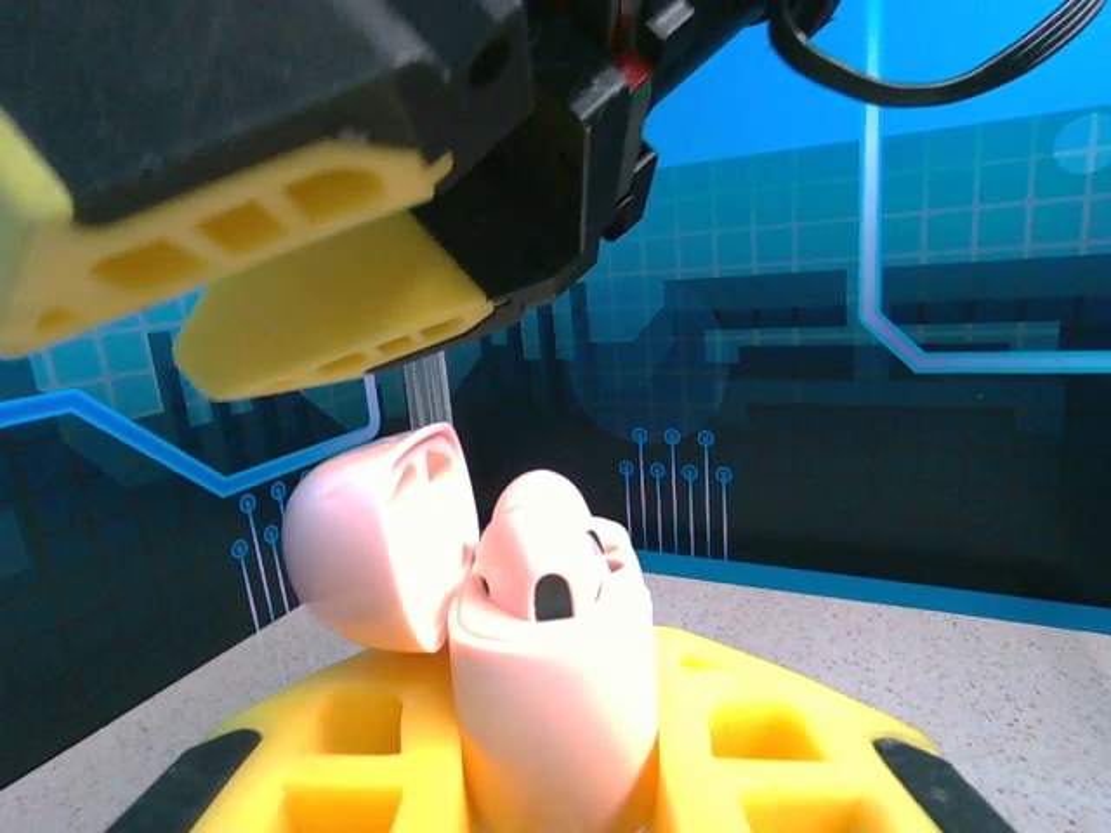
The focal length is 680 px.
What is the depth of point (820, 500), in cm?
67.0
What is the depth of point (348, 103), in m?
0.06
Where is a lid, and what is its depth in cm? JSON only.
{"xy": [379, 537], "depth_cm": 6.1}
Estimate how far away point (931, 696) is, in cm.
47.5
